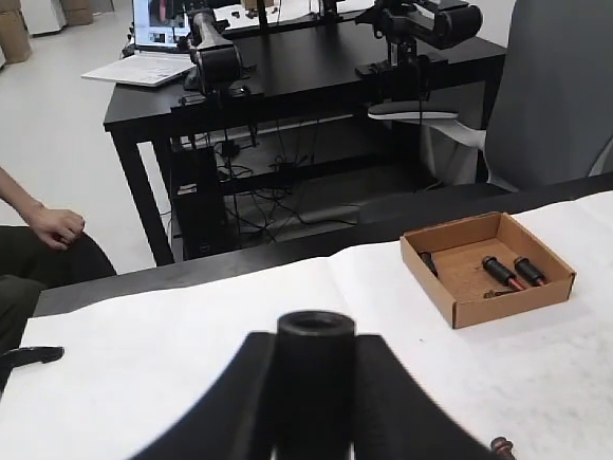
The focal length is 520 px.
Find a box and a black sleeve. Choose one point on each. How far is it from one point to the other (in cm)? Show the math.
Box: at (484, 306), depth ≈ 59.6 cm
Black sleeve: at (315, 394), depth ≈ 10.7 cm
Offset in the image plane ≈ 20.4 cm
Depth offset = 59.6 − 10.7 = 48.9 cm
Total distance = √(offset in the image plane² + depth offset²) = √(20.4² + 48.9²) = 53.0 cm
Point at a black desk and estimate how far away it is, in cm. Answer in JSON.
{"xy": [319, 74], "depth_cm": 155.0}
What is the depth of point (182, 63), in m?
1.713
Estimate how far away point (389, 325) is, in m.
0.624
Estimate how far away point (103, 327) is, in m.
0.675
